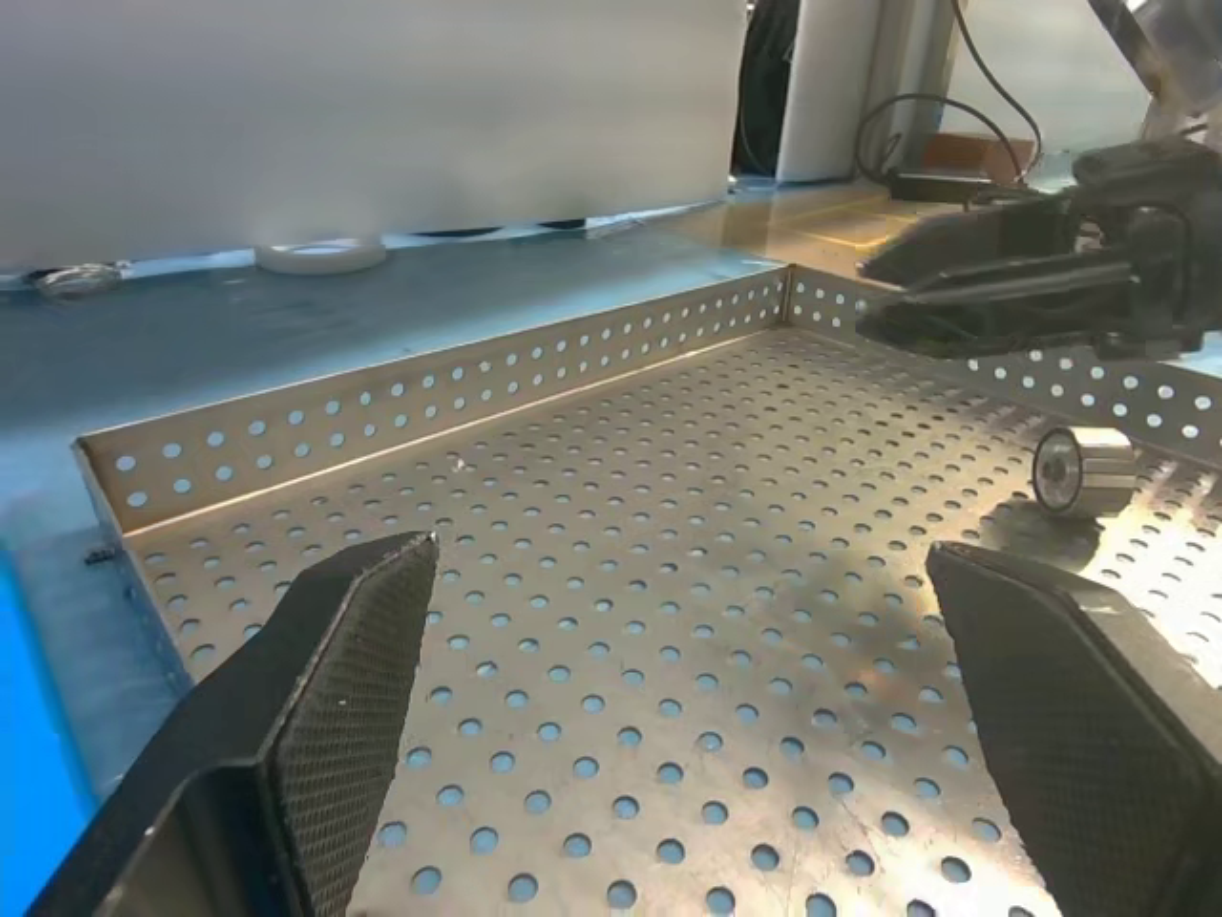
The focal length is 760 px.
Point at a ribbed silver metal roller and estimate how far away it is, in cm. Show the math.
Location: (1083, 472)
Opposite edges: (1084, 428), (1084, 516)
Size in the image = 516 - 428 = 88 px
Physical size ~ 3.3 cm
Depth = focal length * physical size / size in the image = 760 * 3.3 / 88 = 28.5 cm
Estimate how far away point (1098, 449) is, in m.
0.28
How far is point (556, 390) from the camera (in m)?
0.38
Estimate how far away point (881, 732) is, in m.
0.20
